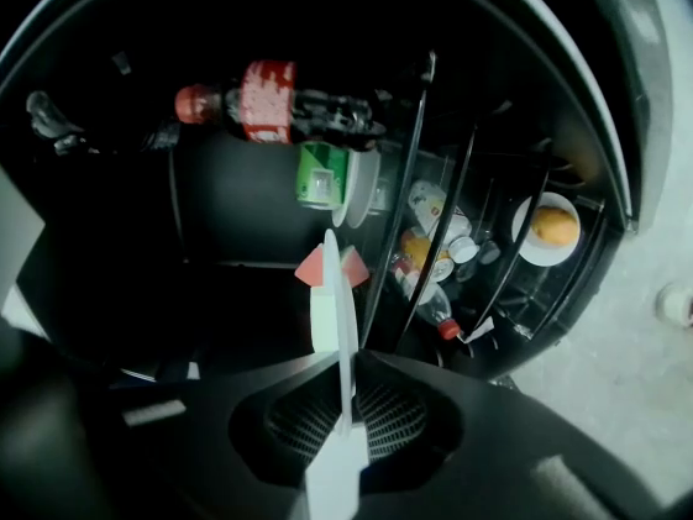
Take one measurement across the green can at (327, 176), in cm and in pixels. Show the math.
True size ≈ 5.7 cm
Edges: (298, 173), (345, 178)
Size in the image = √((345 - 298)² + (178 - 173)²) = 47 px
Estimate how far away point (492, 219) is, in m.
0.277
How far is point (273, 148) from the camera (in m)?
0.278
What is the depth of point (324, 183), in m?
0.212
